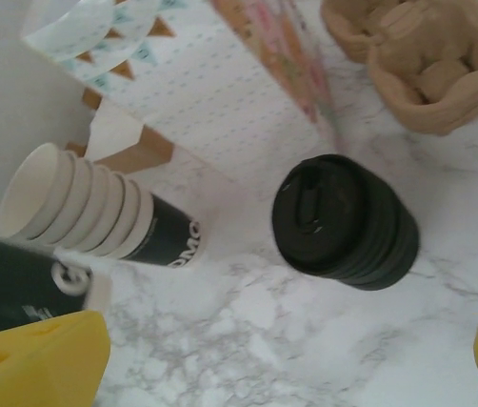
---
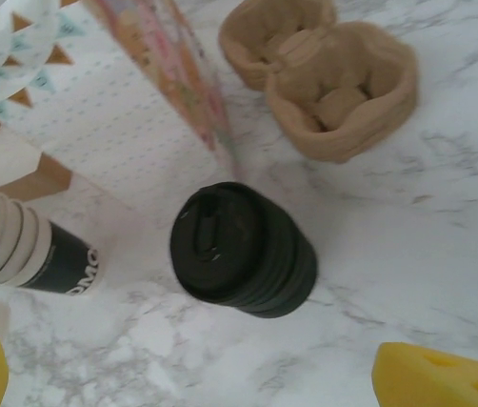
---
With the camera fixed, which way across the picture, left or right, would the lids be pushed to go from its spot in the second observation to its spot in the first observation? right
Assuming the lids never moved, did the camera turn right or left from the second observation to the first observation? left
